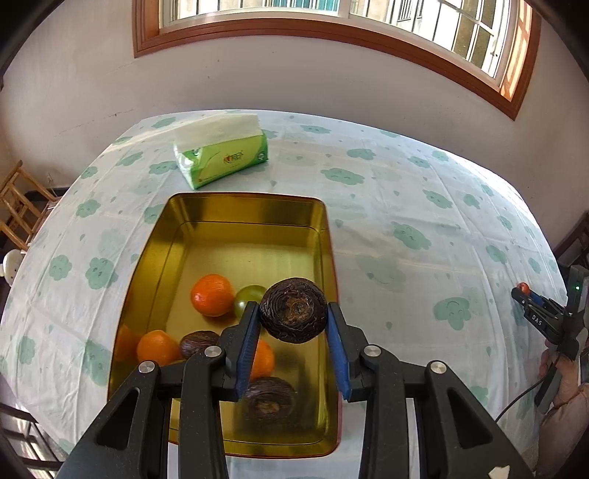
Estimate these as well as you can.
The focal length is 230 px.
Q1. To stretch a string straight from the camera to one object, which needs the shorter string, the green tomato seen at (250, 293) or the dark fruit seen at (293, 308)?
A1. the dark fruit

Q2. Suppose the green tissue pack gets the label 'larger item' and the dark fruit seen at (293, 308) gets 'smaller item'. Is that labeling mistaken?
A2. no

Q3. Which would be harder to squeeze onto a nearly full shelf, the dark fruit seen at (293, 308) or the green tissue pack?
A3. the green tissue pack

